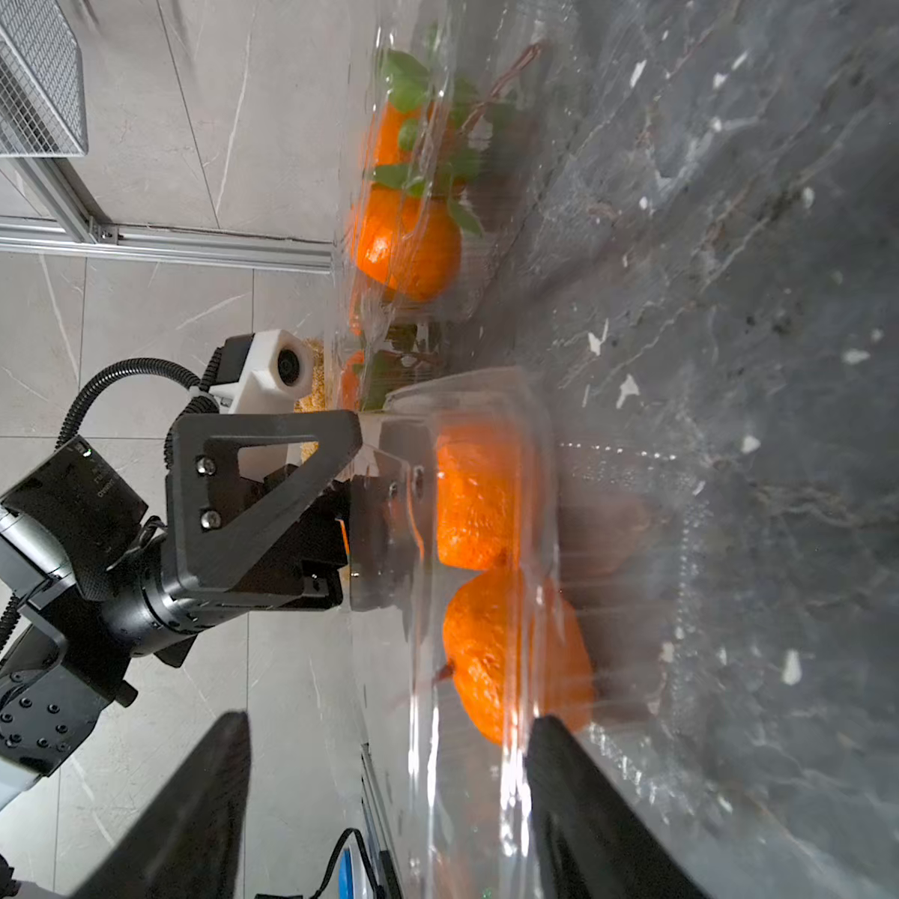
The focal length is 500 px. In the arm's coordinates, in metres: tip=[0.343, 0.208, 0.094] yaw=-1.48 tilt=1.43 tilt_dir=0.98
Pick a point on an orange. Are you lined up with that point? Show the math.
Orange: at (407, 235)
Going straight down, the gripper lands at: (771, 719)
Offset right in the picture ≈ -0.081 m
Offset up in the picture ≈ 0.155 m
Picture right, in the arm's axes = (cos(yaw), sin(yaw)) = (cos(-1.48), sin(-1.48)) = (0.091, -0.996)
Picture up, in the arm's axes = (-sin(yaw), cos(yaw)) = (0.996, 0.091)
Move = offset right · picture right + offset up · picture up = -0.081 · (0.091, -0.996) + 0.155 · (0.996, 0.091) = (0.147, 0.095) m
New position = tip + move = (0.343, 0.208) + (0.147, 0.095) = (0.490, 0.303) m
Distance to move = √(0.147² + 0.095²) = 0.175 m
Lined up (within 0.02 m)? 0.175 ≥ 0.02, so no
